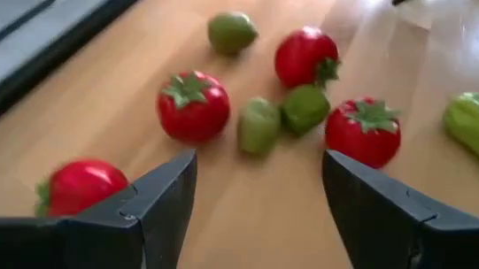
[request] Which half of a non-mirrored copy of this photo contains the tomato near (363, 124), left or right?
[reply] right
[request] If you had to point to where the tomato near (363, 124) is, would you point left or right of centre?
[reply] right
